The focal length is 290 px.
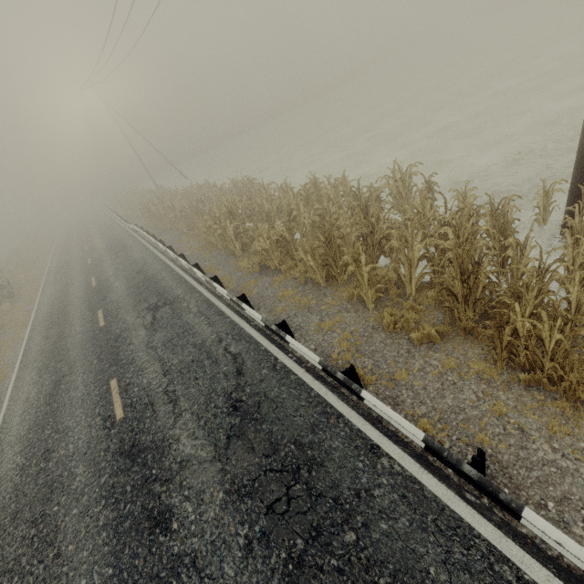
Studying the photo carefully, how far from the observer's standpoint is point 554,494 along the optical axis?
11.3ft

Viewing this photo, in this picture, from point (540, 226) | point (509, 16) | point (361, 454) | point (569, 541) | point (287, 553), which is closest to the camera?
point (569, 541)

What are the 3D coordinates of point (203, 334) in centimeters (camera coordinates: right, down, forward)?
(-257, 122, 843)

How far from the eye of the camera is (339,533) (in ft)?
12.3

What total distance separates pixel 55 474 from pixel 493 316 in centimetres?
947

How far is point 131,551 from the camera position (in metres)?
4.49

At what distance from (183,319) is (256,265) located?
307 centimetres

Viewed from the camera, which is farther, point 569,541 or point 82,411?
point 82,411

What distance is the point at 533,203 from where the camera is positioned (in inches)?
329

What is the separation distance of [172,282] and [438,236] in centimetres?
1011

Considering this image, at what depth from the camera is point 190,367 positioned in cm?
745

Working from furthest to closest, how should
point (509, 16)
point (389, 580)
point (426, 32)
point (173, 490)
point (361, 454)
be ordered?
point (426, 32) > point (509, 16) > point (173, 490) > point (361, 454) > point (389, 580)

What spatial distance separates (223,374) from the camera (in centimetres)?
682

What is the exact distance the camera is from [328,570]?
350 cm

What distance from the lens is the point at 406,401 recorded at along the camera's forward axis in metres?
4.96

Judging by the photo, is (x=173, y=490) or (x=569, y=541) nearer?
(x=569, y=541)

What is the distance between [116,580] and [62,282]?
20286 mm

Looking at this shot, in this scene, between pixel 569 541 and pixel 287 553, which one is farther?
pixel 287 553

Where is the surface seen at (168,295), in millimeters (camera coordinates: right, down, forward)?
(-4843, 125, 11438)

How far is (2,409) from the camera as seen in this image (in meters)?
9.66

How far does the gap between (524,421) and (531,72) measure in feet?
82.2

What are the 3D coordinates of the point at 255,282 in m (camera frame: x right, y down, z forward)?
(-1.27, -0.33, 10.06)
